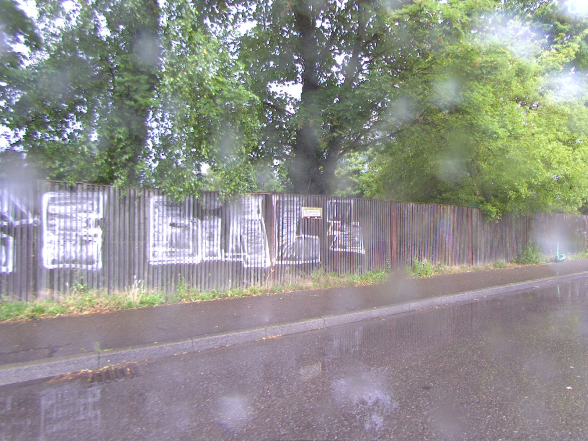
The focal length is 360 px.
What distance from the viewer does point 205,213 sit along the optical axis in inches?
285

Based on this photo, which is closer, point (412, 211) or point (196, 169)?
point (196, 169)

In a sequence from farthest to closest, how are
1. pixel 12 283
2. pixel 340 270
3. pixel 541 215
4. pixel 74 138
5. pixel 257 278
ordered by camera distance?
pixel 541 215 > pixel 340 270 > pixel 257 278 > pixel 74 138 > pixel 12 283

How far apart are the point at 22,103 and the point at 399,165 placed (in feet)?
34.1

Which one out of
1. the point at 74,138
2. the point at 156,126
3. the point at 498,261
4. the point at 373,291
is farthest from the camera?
the point at 498,261

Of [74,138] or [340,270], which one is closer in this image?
[74,138]

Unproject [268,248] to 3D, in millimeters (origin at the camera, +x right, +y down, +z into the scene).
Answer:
(-554, 592, 7879)

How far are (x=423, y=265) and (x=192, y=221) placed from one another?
21.1 feet

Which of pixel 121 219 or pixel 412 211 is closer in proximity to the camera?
pixel 121 219

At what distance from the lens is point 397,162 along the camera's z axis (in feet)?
40.6

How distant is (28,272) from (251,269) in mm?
3772

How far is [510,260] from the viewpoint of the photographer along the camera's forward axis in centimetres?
1333

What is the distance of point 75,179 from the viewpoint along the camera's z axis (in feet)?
20.7

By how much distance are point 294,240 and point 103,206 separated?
385 cm

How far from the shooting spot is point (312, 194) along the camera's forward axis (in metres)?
8.59

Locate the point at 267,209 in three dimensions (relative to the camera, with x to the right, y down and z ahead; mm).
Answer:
(-569, -226, 7936)

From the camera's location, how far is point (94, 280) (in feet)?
20.8

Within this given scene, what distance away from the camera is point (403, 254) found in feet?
34.1

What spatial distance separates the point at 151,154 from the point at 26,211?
2.09 metres

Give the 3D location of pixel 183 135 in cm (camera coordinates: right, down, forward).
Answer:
(-186, -138, 619)

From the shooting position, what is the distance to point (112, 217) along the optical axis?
6.47 meters

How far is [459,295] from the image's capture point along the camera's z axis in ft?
24.6

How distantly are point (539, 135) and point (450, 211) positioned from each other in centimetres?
325
